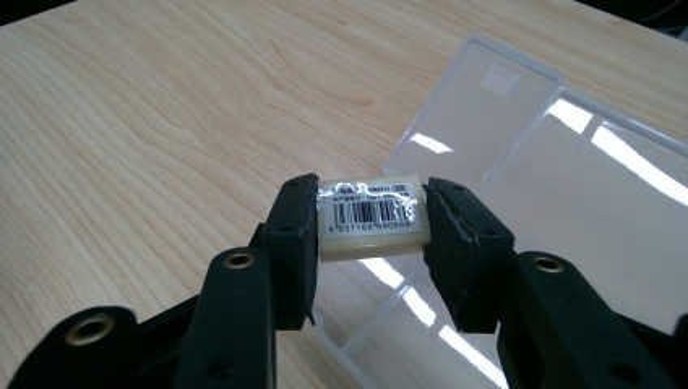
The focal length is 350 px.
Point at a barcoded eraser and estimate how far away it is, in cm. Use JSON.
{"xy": [374, 218], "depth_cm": 9.7}
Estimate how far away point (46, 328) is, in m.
0.143
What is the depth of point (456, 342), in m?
0.145
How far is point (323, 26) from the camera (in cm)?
27.7
